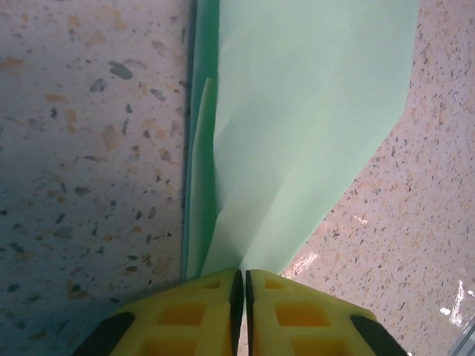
How do I get my jaws over to the green paper sheet located at column 314, row 72? Need all three directions. A rough figure will do. -> right by 2cm, up by 6cm, forward by 3cm
